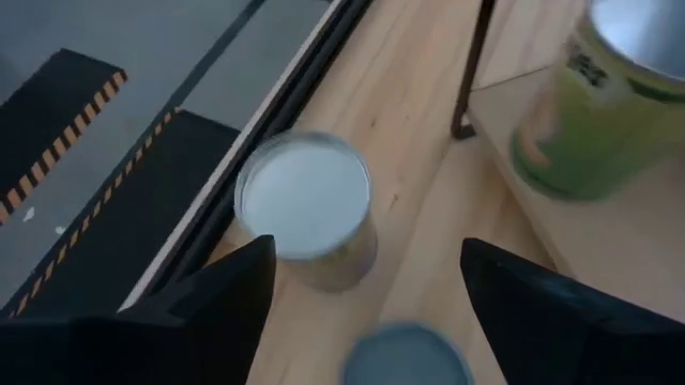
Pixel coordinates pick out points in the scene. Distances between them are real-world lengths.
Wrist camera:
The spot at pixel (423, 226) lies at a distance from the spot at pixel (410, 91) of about 124 mm.
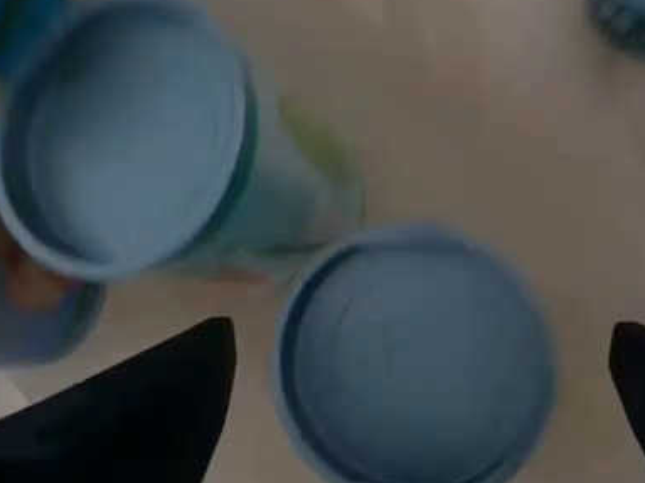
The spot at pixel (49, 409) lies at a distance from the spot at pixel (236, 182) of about 58 mm.
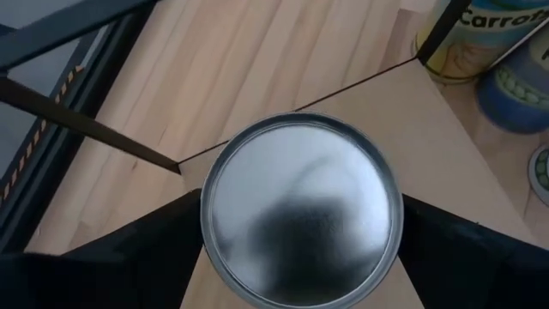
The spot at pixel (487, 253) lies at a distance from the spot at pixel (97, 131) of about 146 mm.
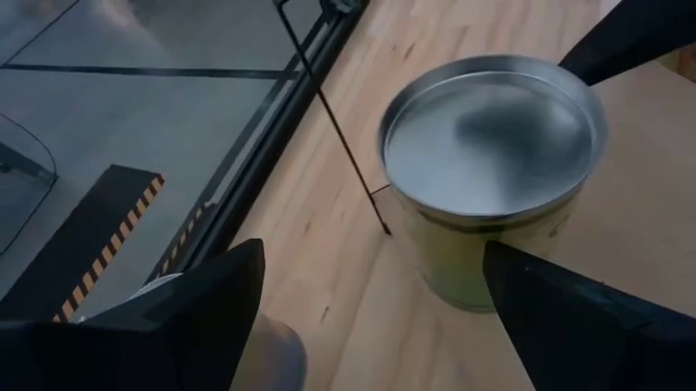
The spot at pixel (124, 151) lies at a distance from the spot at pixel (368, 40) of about 2155 mm.
